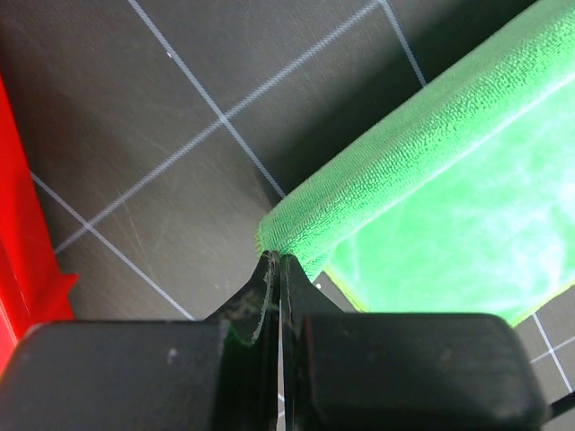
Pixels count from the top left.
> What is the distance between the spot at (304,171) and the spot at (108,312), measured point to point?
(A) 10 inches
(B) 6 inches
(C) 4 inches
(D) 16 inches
(B)
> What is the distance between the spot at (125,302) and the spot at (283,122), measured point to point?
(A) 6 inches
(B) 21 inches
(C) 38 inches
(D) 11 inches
(A)
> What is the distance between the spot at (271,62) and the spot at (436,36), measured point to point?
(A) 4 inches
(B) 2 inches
(A)
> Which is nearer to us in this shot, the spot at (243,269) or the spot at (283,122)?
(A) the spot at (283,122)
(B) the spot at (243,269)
(A)
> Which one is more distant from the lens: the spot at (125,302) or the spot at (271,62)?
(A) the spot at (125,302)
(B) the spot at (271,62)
(A)
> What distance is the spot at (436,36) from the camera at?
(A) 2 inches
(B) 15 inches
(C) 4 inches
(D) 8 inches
(D)
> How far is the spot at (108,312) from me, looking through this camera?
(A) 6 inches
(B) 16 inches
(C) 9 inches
(C)
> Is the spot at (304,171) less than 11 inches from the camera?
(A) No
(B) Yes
(B)
